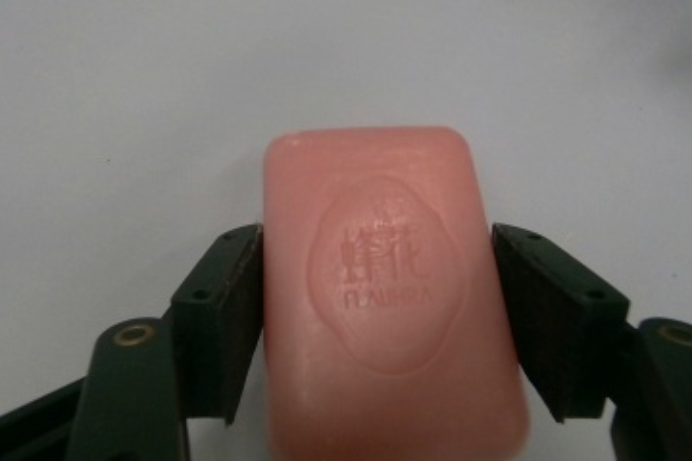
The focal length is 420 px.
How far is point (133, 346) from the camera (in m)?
0.06
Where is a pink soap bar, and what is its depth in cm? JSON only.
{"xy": [396, 387], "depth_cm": 7.5}
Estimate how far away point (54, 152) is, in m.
0.13
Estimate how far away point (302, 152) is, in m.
0.09
